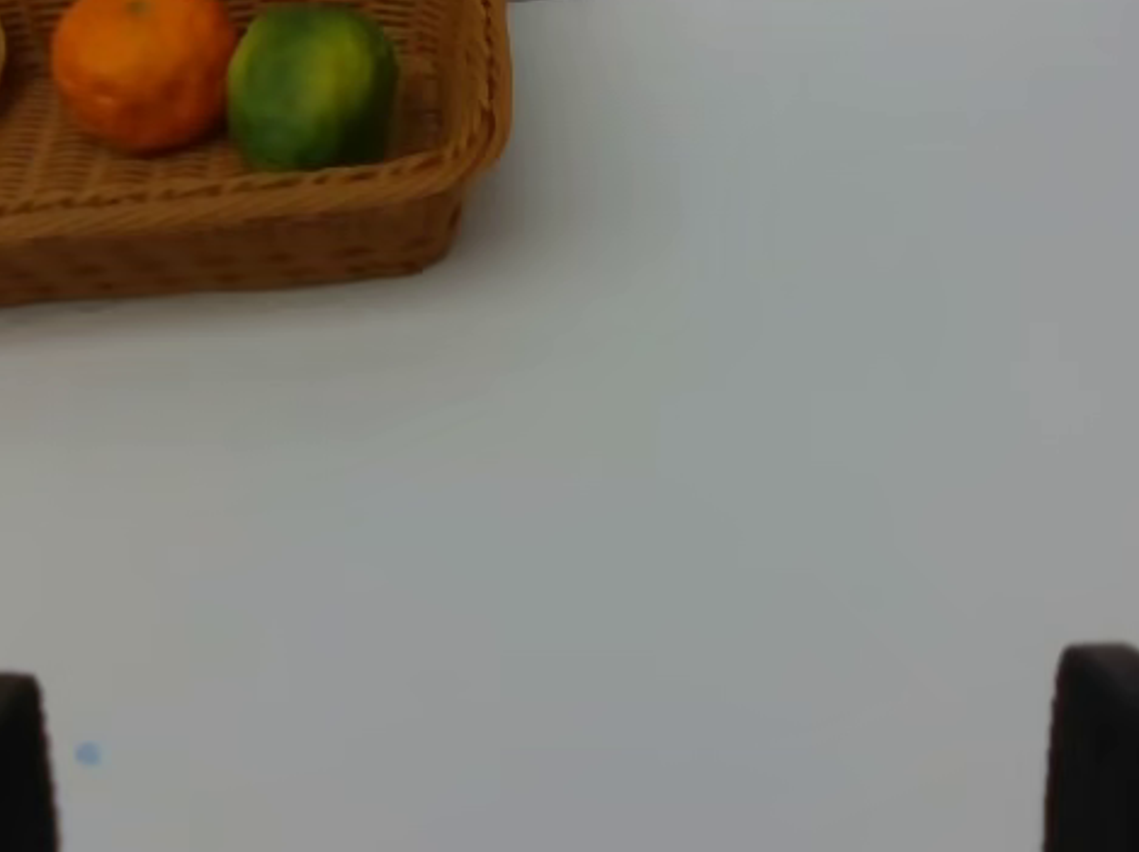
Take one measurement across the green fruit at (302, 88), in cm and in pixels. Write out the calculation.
Actual span ≈ 6.2 cm
Edge pixels: (229, 88), (394, 88)
Span in the image = 394 - 229 = 165 px
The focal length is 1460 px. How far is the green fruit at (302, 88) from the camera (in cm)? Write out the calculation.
Depth = focal length * actual span / span in the image = 1460 * 6.2 / 165 = 54.9 cm
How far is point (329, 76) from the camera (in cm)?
53.9
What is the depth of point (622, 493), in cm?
47.8
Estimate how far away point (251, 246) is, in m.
0.529
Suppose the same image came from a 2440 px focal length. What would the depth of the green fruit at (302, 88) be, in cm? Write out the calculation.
Depth = focal length * actual span / span in the image = 2440 * 6.2 / 165 = 91.7 cm
